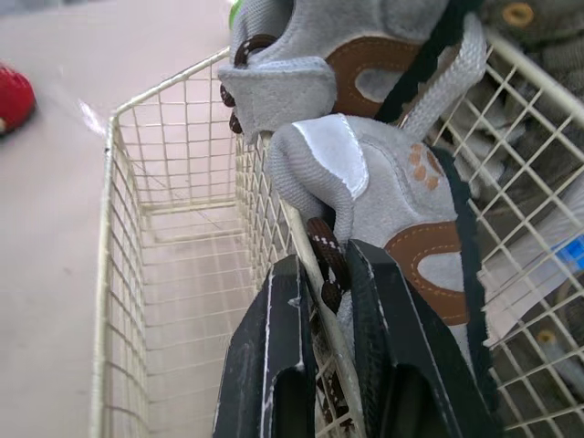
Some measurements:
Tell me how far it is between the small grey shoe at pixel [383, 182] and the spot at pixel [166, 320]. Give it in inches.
7.4 inches
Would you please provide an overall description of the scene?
A black gripper is positioned over the edge of a cream-coloured wire basket, with its fingers on either side of the wire rim. Small grey shoes with brown and dark trim rest at the upper right, while the section of the basket on the left is empty. A pale surface lies beyond the basket, with part of a red object visible at the left edge.
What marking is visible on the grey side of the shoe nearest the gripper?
It bears a cluster of small tan spots resembling a paw print.
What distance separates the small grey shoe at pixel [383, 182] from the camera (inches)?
4.4 inches
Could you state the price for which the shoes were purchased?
The purchase price of the shoes cannot be determined from the photo.
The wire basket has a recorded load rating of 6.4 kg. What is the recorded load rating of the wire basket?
6.4 kg
